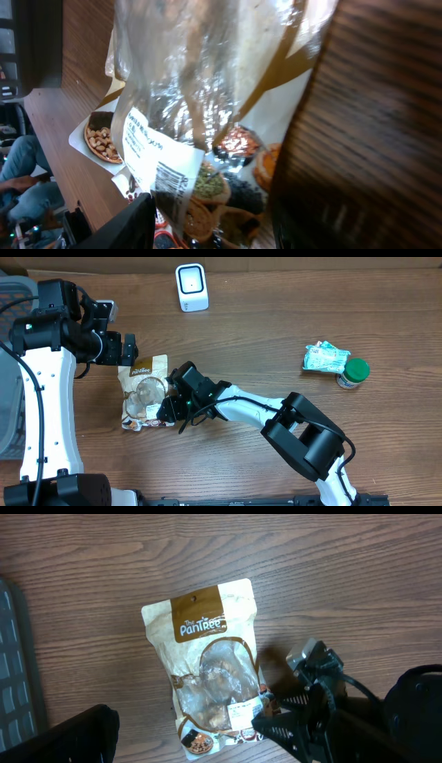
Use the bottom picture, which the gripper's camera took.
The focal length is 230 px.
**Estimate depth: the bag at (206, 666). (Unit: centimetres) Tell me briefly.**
Roughly 30.0 cm.

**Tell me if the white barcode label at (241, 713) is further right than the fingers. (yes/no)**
Yes.

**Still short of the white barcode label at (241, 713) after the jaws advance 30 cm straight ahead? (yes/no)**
No.

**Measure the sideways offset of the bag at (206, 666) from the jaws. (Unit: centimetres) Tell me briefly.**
Probably 2.0 cm left.

